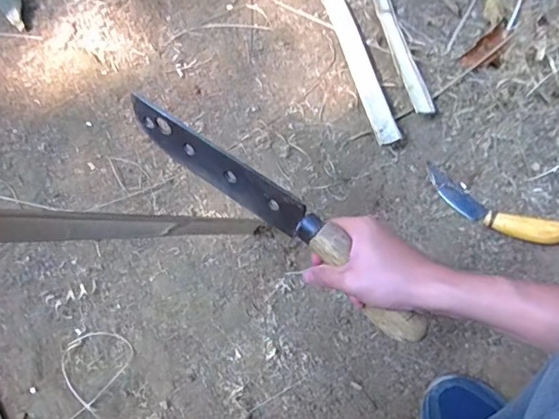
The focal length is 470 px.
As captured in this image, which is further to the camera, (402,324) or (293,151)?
(293,151)

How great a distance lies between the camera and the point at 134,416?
1.957 ft

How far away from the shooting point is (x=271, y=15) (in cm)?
86.6

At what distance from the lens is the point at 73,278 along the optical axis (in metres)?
0.678

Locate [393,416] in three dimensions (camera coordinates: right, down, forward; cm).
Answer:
(14.5, 26.3, 59.0)

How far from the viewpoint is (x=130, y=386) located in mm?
611

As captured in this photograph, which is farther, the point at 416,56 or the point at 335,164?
the point at 416,56

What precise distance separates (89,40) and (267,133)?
0.376 meters

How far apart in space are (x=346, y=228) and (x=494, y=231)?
33.4 centimetres

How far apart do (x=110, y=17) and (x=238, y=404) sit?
70.8 cm

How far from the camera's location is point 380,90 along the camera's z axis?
0.739m

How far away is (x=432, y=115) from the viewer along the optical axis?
74.6cm

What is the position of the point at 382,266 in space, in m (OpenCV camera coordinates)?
(0.093, 0.051, 0.420)

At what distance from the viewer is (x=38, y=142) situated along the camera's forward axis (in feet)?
2.505

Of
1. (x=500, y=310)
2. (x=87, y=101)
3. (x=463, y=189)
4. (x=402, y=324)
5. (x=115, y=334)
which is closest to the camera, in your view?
(x=500, y=310)

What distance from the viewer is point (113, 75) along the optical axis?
80.8 centimetres

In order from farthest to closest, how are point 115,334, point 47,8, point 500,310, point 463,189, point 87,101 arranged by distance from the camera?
1. point 47,8
2. point 87,101
3. point 463,189
4. point 115,334
5. point 500,310

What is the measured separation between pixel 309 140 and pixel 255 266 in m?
0.217

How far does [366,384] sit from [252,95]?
0.480 m

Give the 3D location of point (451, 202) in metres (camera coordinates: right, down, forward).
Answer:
(0.259, -0.010, 0.705)

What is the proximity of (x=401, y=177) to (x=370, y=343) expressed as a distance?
0.259 m

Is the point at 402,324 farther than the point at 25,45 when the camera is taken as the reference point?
No

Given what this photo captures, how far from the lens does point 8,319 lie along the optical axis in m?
0.656
